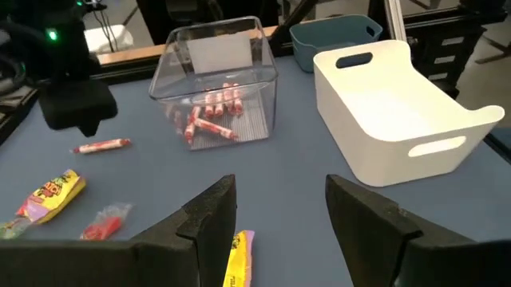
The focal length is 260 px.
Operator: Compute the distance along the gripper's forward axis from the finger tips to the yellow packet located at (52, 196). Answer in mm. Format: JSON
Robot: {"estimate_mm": 179}
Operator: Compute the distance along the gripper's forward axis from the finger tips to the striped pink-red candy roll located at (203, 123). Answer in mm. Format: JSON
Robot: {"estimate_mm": 223}
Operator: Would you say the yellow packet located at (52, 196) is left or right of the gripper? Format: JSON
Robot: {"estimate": "left"}
